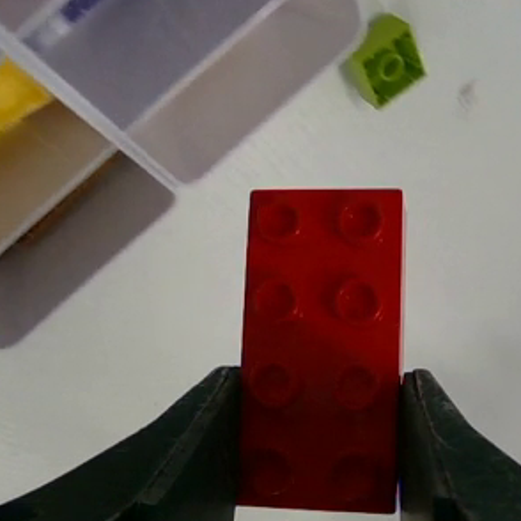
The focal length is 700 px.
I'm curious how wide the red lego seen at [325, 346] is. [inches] 1.2 inches
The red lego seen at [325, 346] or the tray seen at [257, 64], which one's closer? the red lego
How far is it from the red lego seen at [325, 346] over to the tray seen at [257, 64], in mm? 182 millimeters
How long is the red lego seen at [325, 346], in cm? 6.3 centimeters
